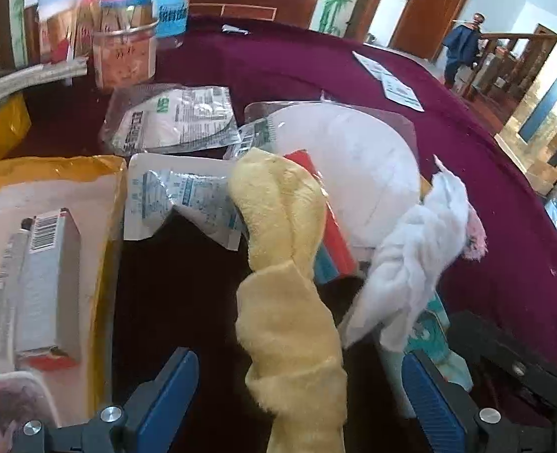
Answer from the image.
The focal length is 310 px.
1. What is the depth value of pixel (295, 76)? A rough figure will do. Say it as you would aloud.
Four hundred twenty millimetres.
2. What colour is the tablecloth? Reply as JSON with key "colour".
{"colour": "purple"}
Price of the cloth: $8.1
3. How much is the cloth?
$8.1
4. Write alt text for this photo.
A gripper's view of a cluttered table with cloths, plastic packs and a box of items.
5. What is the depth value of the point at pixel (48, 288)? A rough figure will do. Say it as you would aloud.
One hundred twenty-four millimetres.
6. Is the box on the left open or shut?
The box on the left is open.
